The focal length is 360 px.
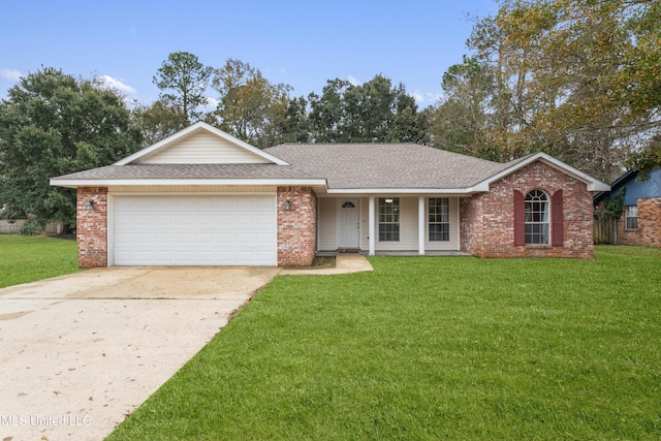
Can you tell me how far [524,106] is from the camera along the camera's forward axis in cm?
2172

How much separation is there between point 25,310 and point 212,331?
12.0ft

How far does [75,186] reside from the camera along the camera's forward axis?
1072 centimetres

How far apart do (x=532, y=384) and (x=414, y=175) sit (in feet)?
36.2

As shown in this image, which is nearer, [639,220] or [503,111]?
[639,220]

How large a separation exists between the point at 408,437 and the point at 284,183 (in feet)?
27.8

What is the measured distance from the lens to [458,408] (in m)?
2.83

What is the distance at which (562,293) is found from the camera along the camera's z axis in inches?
265

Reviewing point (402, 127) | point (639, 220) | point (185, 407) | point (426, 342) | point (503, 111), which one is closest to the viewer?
point (185, 407)

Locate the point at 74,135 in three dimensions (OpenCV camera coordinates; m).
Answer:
(-18.78, -6.22, 26.38)

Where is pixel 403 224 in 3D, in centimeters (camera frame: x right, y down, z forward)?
(295, 17, 1453)

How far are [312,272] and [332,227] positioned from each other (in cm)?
521

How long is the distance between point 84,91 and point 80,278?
25.1 m

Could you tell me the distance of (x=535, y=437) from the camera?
2.48 metres

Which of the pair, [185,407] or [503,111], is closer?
[185,407]

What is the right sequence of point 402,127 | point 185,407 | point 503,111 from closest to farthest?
point 185,407 → point 503,111 → point 402,127

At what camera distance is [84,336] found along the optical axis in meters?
4.66

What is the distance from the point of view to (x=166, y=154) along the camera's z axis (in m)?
11.7

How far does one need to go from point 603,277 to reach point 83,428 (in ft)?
32.7

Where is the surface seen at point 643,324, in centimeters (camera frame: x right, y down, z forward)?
(423, 141, 484)

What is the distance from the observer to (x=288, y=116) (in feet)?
107

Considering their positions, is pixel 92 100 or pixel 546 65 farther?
pixel 92 100

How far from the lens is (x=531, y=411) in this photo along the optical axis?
2.79 m
